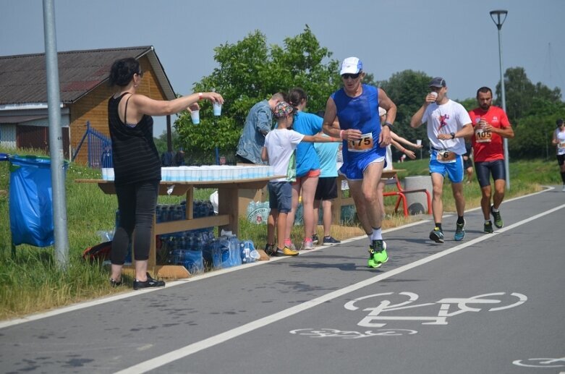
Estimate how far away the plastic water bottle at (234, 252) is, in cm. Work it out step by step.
Endpoints: (234, 235), (236, 266)
Real size: about 37.1 cm
Size in the image = sqrt((236 - 234)^2 + (266 - 235)^2) = 31 px
Focal length: about 890 px
Distance = focal length * real size / size in the image = 890 * 37.1 / 31 = 1065.1 cm
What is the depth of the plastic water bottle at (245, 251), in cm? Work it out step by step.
Endpoints: (245, 240), (245, 263)
Real size: about 28.4 cm
Size in the image = 263 - 240 = 23 px
Distance = focal length * real size / size in the image = 890 * 28.4 / 23 = 1099.0 cm
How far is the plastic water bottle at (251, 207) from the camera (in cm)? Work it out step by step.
Endpoints: (251, 200), (248, 216)
Real size: about 30.1 cm
Size in the image = sqrt((251 - 248)^2 + (216 - 200)^2) = 16 px
Distance = focal length * real size / size in the image = 890 * 30.1 / 16 = 1674.3 cm
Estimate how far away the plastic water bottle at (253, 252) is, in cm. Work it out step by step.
Endpoints: (248, 240), (256, 261)
Real size: about 27.7 cm
Size in the image = sqrt((256 - 248)^2 + (261 - 240)^2) = 22 px
Distance = focal length * real size / size in the image = 890 * 27.7 / 22 = 1120.6 cm
